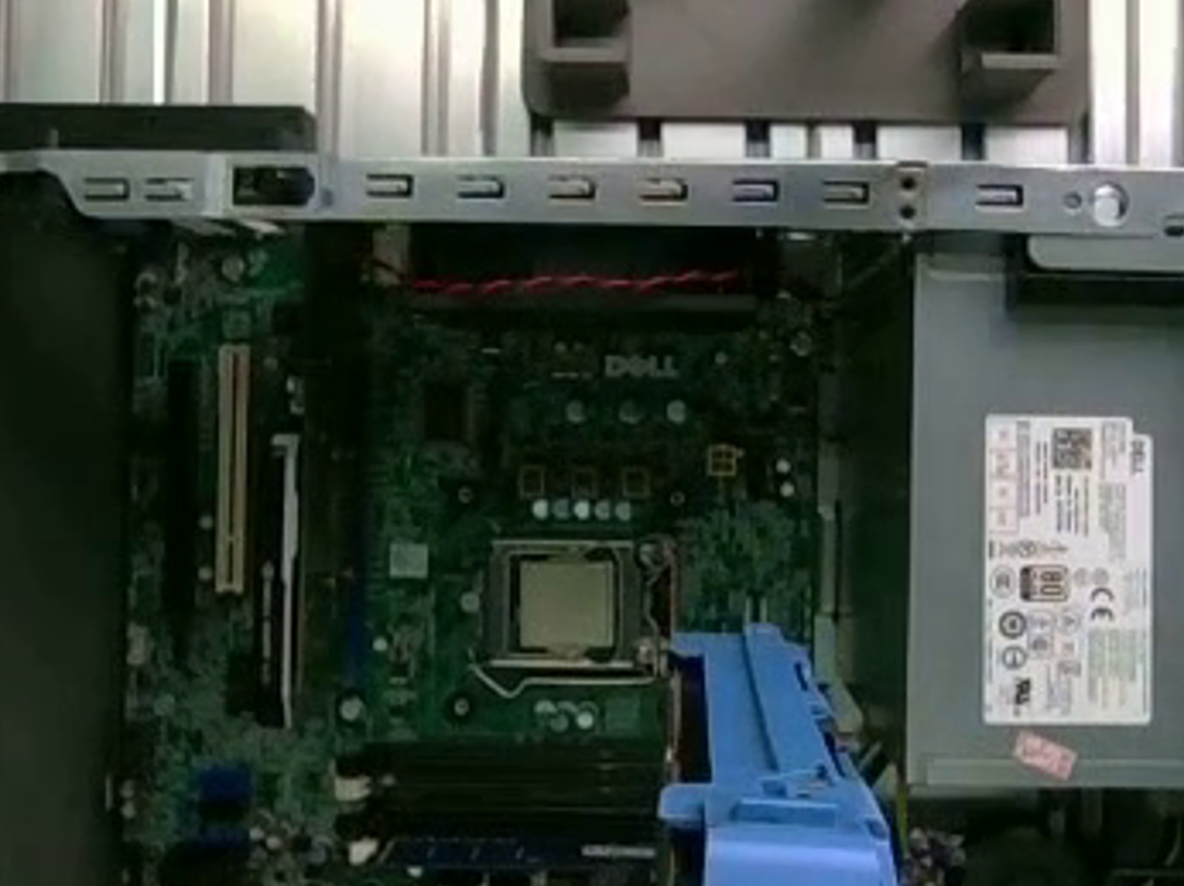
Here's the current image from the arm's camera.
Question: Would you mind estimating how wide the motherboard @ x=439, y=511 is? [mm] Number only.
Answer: 243

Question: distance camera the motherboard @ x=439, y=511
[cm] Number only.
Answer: 48

